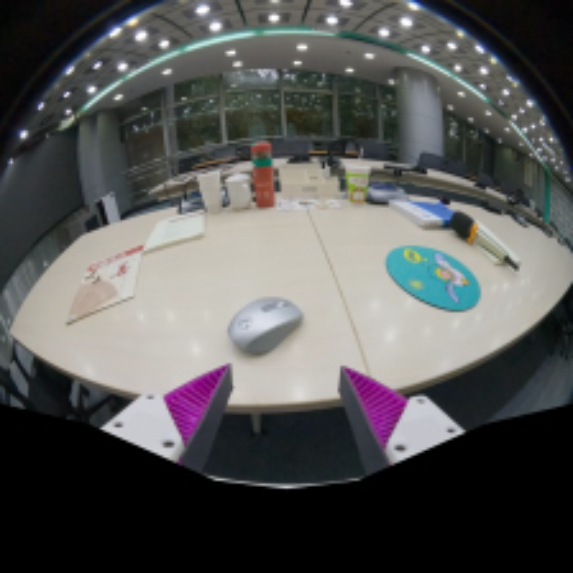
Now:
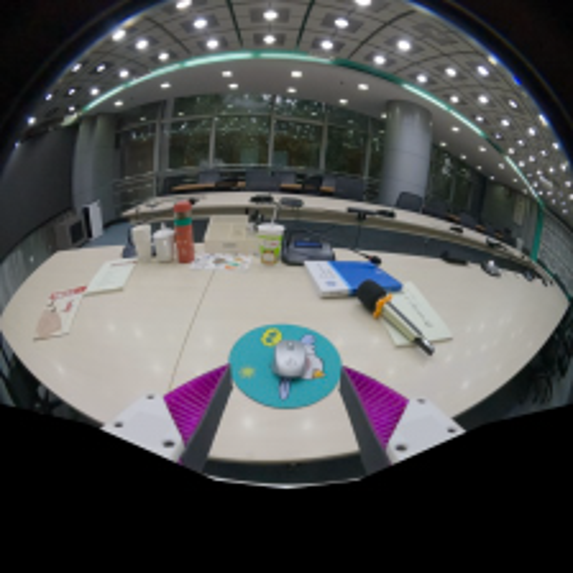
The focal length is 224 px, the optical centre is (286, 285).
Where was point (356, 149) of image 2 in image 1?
[364, 116]
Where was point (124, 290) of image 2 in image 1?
[204, 236]
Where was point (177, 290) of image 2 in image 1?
[279, 227]
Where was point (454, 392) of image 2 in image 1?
[537, 299]
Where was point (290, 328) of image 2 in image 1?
[420, 249]
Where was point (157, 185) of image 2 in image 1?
[172, 168]
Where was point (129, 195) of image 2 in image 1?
[141, 183]
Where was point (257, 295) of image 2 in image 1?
[369, 226]
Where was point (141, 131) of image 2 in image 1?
[144, 122]
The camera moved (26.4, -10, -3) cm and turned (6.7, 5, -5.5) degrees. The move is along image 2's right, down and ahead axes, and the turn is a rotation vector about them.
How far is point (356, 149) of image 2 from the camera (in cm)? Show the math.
Same point in image 1: (364, 116)
Lens distortion: too large to triangulate
Depth ≈ 485.4 cm
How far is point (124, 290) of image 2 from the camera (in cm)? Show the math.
Same point in image 1: (204, 236)
Lens distortion: too large to triangulate
Depth ≈ 57.5 cm
